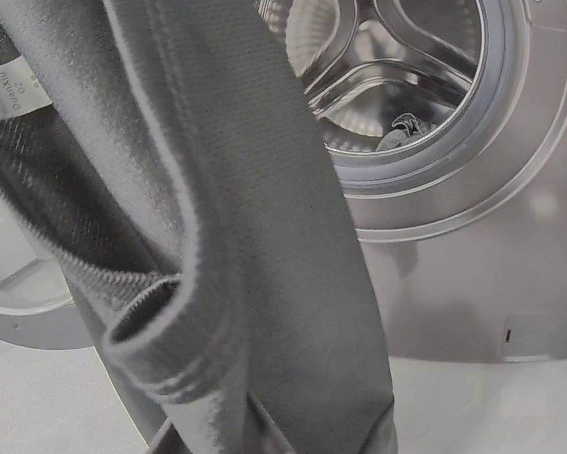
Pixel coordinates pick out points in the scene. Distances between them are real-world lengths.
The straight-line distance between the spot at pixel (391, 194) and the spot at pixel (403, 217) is 3.1 centimetres.
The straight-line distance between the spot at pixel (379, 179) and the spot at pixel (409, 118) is 22.7 centimetres.
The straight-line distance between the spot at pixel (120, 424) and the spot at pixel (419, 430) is 55.2 centimetres.
